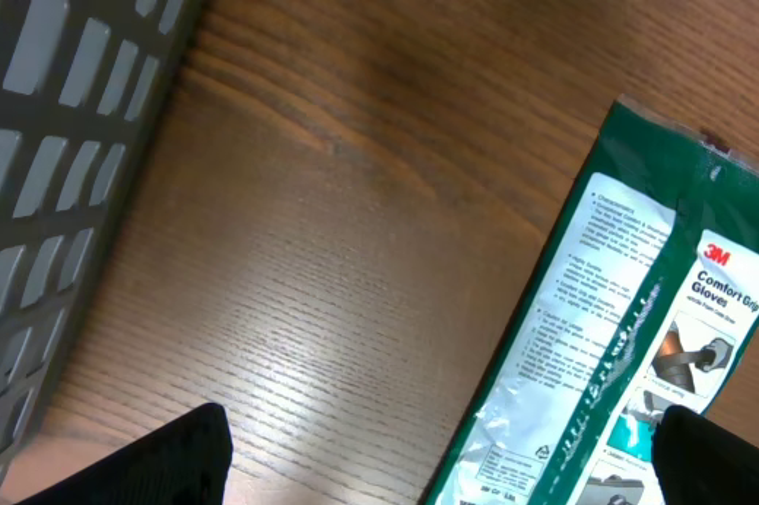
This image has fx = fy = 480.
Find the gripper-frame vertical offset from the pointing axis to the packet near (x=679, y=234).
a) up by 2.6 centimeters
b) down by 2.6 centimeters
b)
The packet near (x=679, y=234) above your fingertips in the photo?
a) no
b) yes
b)
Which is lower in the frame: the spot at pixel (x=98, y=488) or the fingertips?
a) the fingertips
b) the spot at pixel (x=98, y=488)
b)
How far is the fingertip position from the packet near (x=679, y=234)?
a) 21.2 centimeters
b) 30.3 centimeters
a)
